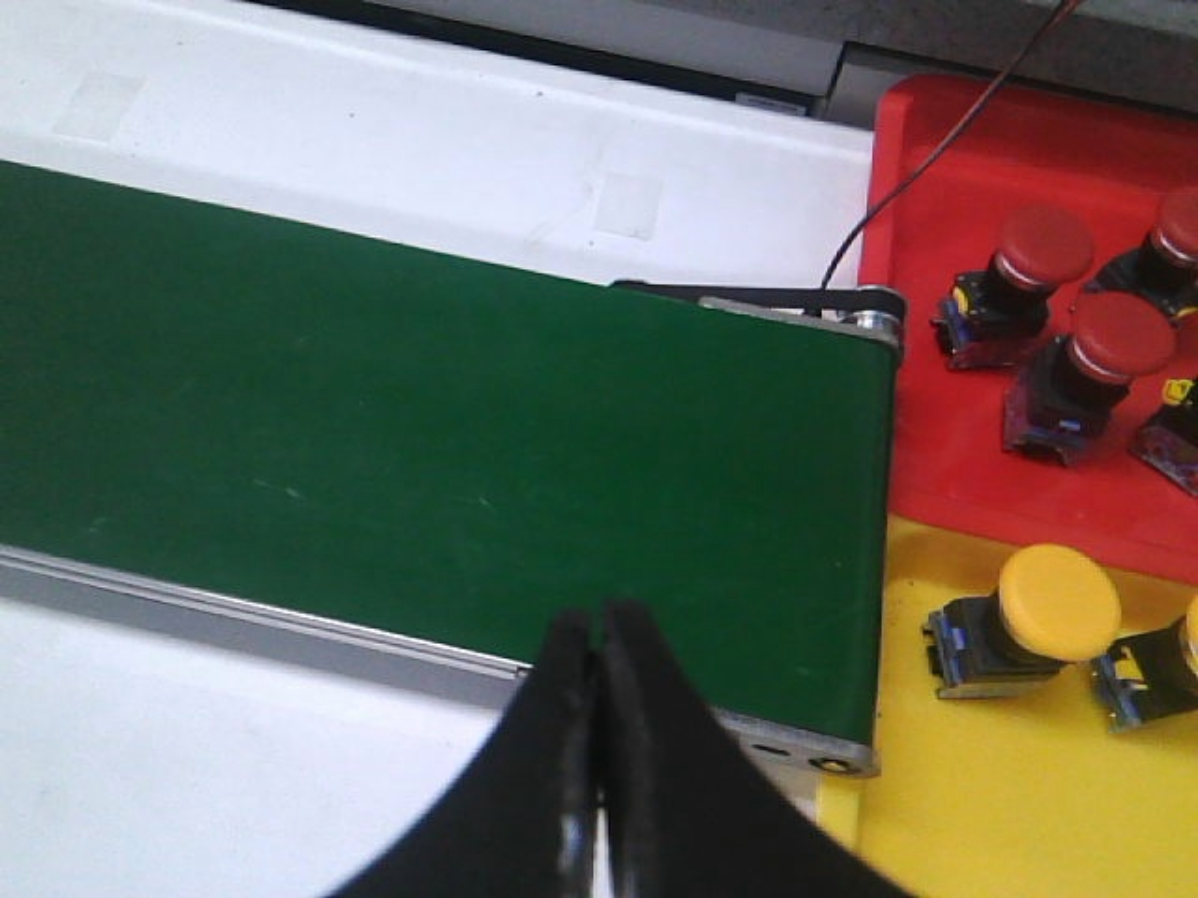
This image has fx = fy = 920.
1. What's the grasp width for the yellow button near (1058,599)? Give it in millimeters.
37 millimeters
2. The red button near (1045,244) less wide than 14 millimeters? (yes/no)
no
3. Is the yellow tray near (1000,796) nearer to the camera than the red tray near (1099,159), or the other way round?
the yellow tray
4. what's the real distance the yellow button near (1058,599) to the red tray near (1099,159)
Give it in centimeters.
28.3 centimeters
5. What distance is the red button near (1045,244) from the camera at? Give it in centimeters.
36.4 centimeters
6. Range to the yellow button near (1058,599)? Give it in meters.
0.294 meters
